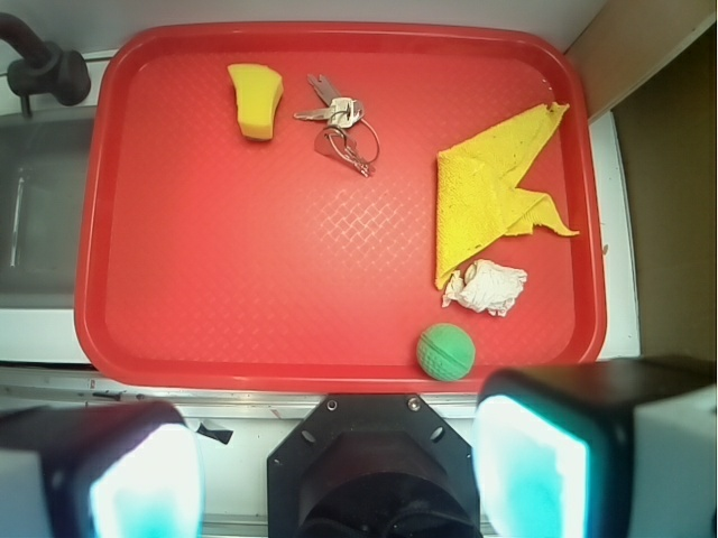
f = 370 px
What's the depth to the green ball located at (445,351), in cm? 24.4
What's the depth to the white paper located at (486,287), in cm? 26.1
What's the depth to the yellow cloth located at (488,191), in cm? 26.5
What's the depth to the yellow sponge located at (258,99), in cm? 27.2
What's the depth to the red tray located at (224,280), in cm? 28.7
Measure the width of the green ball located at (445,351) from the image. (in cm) 3.8
